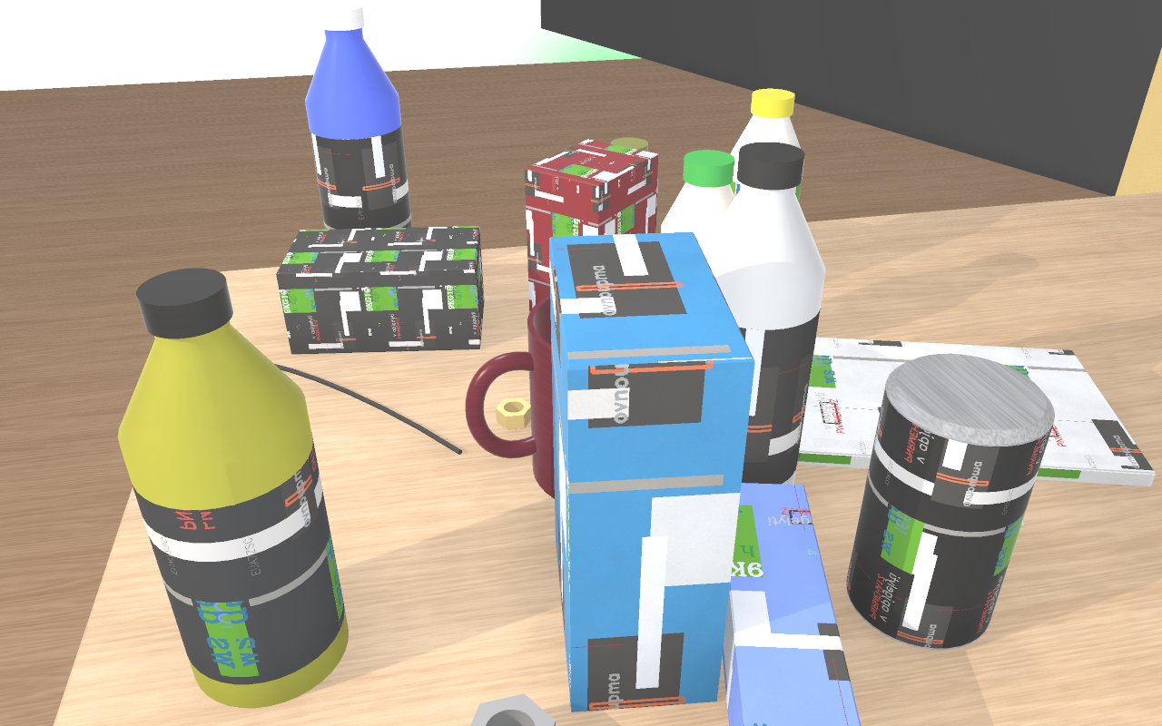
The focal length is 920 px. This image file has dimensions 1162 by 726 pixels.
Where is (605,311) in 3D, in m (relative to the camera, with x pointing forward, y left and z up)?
(0.335, -0.009, 0.019)

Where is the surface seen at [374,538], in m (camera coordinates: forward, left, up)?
(0.484, 0.108, -0.092)

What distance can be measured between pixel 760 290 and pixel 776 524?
4.31 inches

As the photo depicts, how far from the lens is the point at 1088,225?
0.840m

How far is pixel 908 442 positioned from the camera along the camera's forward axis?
375 millimetres

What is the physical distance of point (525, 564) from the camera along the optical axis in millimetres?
468

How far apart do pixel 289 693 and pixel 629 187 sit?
1.289 feet

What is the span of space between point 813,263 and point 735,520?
0.506 ft

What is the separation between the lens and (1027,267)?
0.765 metres

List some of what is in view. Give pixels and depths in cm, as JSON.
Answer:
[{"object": "bottle", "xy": [356, 130], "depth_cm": 65.7}]

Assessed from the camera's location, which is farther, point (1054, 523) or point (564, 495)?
point (1054, 523)

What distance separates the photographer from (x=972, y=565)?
0.389 meters

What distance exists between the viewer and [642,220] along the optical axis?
67.0cm

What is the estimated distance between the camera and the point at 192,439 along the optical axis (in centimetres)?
32.7

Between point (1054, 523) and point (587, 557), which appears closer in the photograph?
point (587, 557)

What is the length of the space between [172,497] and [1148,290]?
0.721m

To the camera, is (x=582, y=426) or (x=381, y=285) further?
(x=381, y=285)

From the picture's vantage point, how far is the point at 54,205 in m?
3.181
